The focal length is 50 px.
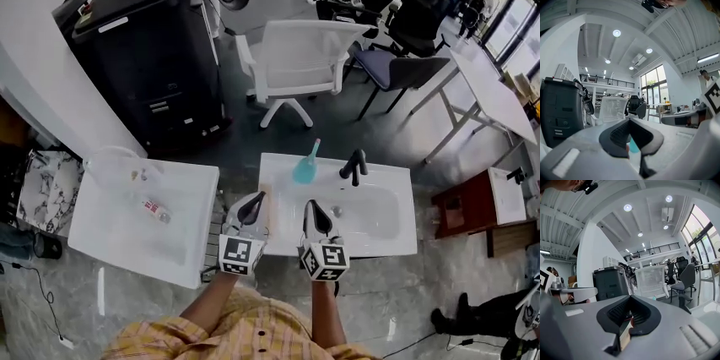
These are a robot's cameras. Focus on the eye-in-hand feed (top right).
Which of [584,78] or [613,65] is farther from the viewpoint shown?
[613,65]

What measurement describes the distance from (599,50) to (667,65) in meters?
5.931

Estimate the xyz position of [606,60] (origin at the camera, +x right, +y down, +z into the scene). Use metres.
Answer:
(-2.207, -2.828, 4.437)

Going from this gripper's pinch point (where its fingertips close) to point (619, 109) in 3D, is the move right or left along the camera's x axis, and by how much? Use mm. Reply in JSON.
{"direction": "left", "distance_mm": 171}

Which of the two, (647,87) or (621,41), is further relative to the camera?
(647,87)

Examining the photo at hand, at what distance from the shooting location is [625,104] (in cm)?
86.8

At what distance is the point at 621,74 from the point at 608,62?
6.772 feet

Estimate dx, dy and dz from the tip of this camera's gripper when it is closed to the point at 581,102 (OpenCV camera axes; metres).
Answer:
(-0.761, 0.146, 0.531)

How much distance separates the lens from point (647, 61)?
4708 mm

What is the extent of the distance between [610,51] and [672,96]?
635.8cm

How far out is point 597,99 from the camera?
4.769 m

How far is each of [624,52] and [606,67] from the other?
2.469 meters

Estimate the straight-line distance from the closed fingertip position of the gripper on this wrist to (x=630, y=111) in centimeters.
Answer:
200.8

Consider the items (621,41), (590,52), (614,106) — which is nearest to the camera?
(614,106)

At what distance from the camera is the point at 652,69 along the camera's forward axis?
501.0 centimetres

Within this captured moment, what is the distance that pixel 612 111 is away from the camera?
70.9cm

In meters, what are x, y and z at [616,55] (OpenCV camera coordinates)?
(-1.275, -3.415, 4.646)

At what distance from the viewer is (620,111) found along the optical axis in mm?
819

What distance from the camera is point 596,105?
4425 mm

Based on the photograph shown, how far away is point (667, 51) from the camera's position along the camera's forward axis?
1.438 m

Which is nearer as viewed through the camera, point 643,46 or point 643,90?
point 643,46

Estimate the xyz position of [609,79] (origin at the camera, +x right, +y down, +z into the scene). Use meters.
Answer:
(-2.266, -1.177, 5.460)

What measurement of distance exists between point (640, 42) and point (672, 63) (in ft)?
10.197

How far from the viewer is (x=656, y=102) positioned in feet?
14.494

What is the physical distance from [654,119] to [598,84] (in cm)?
524.9

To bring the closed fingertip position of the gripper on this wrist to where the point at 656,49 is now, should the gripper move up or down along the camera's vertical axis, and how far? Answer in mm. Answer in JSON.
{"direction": "up", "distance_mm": 1238}

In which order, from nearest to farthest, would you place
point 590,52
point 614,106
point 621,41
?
point 614,106, point 621,41, point 590,52
